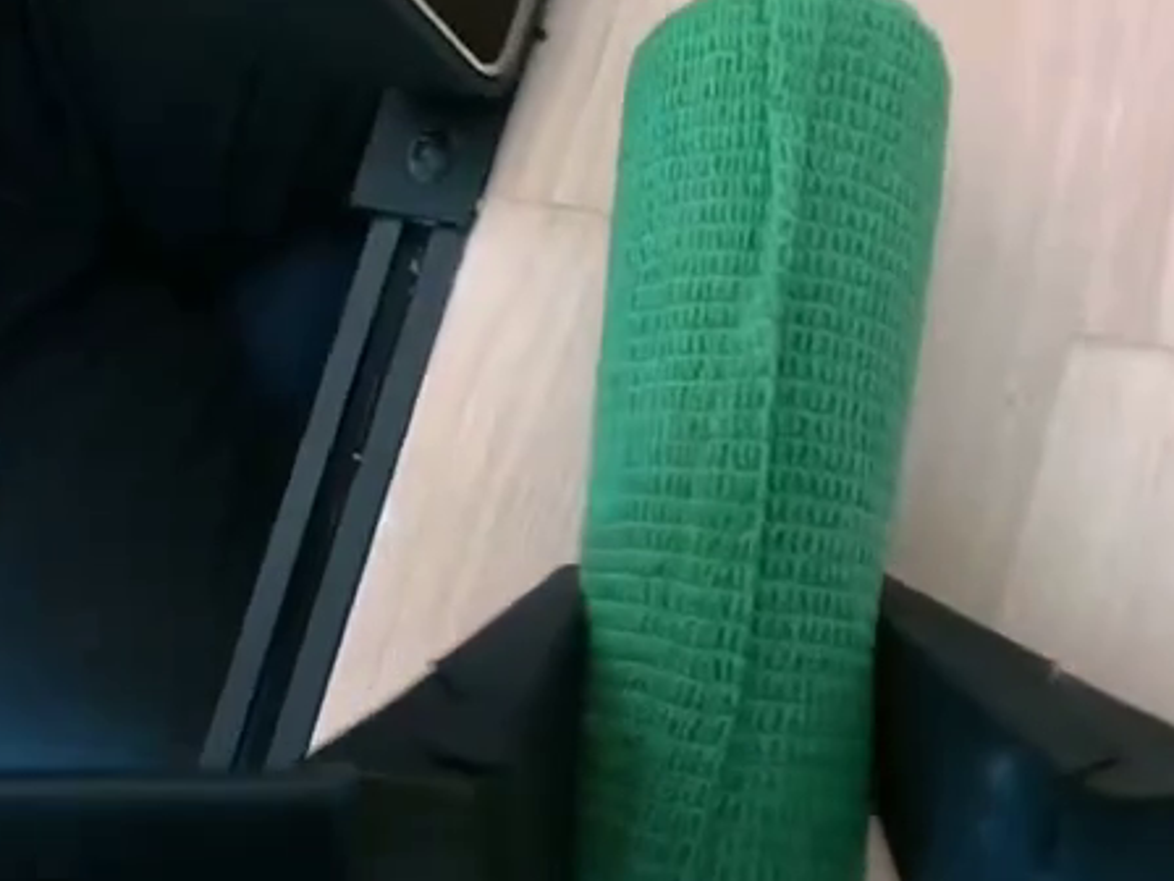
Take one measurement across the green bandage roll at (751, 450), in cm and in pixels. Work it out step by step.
Actual size: about 3.1 cm
Edge pixels: (593, 435), (899, 465)
Apparent size = sqrt((899 - 593)^2 + (465 - 435)^2) = 307 px
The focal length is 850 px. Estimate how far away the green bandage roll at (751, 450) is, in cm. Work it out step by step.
Depth = focal length * actual size / apparent size = 850 * 3.1 / 307 = 8.6 cm
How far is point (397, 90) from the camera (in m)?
0.125
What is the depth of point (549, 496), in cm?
11.7
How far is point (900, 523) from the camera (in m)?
0.105
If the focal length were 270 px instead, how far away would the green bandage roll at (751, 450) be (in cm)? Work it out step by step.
Depth = focal length * actual size / apparent size = 270 * 3.1 / 307 = 2.7 cm
